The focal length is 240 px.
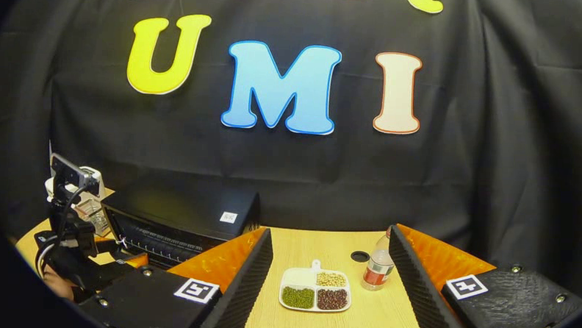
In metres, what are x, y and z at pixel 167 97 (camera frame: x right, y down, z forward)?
(-0.390, -0.213, 0.630)

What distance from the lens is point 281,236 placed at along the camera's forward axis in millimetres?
673

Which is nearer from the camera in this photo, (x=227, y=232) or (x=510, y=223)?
(x=227, y=232)

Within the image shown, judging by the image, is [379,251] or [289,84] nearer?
[379,251]

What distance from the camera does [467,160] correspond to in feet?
2.138

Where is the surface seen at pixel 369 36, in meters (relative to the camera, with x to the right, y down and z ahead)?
(0.228, -0.434, 0.582)

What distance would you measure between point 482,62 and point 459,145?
0.378m

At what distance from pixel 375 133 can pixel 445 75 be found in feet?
1.151

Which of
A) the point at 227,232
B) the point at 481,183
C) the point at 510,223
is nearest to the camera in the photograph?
the point at 227,232

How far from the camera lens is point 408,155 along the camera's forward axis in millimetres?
675

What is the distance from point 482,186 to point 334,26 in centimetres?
78.5

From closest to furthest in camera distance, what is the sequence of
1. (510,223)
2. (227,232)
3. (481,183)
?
(227,232) < (510,223) < (481,183)

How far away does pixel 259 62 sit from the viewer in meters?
0.605

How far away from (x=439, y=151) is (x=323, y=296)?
0.618 meters

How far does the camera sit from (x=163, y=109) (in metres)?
0.639

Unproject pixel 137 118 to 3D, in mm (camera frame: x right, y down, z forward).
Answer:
(-516, -145, 642)

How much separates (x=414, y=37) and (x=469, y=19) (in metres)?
0.324

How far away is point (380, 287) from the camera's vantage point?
44.3cm

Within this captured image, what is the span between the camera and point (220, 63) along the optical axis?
0.606 m

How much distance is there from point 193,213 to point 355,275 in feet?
1.321

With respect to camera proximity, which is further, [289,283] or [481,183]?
[481,183]

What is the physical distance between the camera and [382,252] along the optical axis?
412 millimetres

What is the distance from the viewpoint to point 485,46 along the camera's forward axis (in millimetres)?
541
